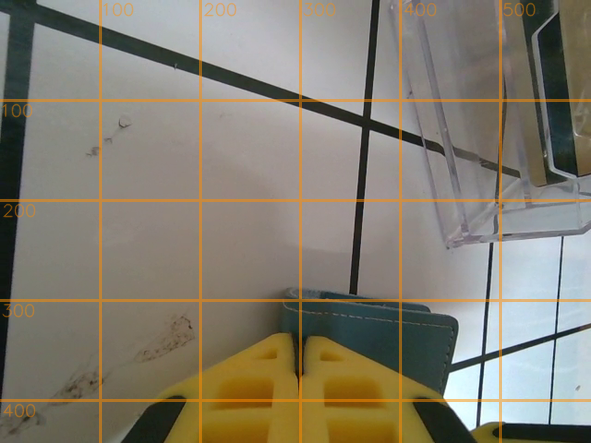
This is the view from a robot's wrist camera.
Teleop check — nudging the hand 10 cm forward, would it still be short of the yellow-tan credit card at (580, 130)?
No.
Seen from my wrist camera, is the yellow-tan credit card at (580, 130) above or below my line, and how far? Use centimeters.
Up: 4.1 cm.
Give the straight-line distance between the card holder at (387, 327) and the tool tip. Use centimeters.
2.9 cm.
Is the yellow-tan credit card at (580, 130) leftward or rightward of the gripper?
Right.
